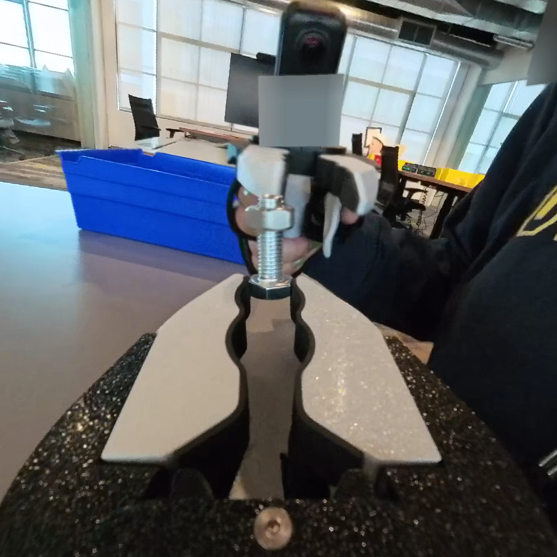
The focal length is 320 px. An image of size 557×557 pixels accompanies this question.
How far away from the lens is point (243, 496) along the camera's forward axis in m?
0.161

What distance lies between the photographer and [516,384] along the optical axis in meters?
0.184

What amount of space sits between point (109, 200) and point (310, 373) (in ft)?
1.488

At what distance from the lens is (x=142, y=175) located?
1.375 ft

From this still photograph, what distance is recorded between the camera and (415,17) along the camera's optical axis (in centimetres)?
536.5

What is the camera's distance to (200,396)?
0.073m

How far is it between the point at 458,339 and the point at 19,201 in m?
0.667

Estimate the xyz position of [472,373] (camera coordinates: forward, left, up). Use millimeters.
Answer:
(216, -130, -65)

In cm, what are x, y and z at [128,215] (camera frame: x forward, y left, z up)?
(45.1, 20.9, 8.3)

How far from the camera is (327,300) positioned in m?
0.111

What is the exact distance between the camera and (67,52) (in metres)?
5.188

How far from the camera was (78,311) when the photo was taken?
28.6 cm

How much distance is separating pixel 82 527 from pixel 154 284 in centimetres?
33.2

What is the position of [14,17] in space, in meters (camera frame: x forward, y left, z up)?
(4.930, 3.839, 3.746)

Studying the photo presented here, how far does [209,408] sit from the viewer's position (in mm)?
70
